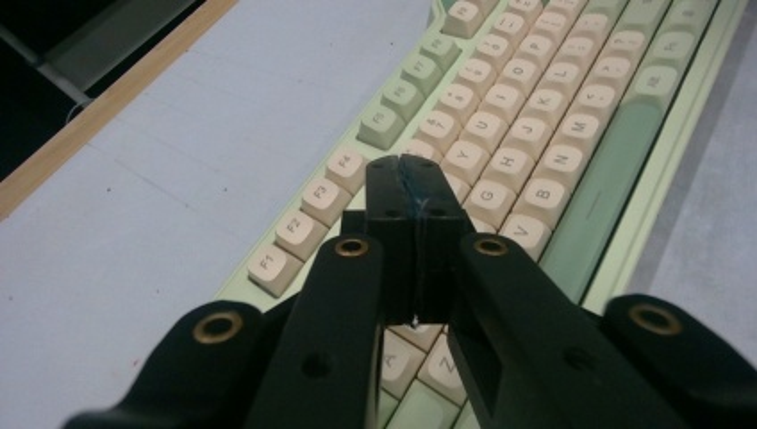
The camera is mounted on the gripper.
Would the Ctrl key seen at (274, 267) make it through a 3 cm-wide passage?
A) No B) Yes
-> B)
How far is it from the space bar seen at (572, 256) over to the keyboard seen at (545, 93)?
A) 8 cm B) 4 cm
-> A)
